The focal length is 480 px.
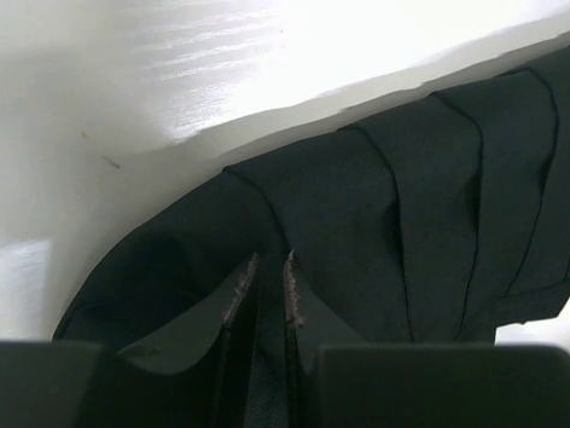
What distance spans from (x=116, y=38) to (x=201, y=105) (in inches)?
1.18

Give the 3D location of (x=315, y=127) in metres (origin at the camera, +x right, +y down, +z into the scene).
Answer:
(0.011, -0.031, 0.166)

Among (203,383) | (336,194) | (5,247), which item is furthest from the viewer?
(336,194)

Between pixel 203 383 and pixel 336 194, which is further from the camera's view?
pixel 336 194

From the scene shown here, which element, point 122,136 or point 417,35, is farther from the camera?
point 417,35

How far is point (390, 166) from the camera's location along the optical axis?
157 mm

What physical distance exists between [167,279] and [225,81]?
59 millimetres

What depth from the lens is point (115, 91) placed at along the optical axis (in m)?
0.121

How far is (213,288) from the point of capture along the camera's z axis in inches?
5.33

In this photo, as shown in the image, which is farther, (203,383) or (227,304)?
(227,304)

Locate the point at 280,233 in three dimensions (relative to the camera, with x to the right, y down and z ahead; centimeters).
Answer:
(-0.1, 0.6, 14.1)

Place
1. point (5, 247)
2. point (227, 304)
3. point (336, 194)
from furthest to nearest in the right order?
point (336, 194), point (5, 247), point (227, 304)

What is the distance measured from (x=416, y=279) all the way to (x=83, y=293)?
0.389 feet

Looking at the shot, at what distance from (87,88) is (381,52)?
101mm

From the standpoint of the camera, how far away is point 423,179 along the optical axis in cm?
16.3

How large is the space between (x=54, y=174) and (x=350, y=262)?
0.095 metres

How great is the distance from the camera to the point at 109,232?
13.9cm

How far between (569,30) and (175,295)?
22.8cm

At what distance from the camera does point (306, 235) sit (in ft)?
0.479

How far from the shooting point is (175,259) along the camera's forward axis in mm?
130

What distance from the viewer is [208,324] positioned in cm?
9.0

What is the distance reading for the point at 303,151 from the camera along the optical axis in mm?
153

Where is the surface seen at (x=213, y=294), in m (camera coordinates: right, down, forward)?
(-0.016, 0.018, 0.109)
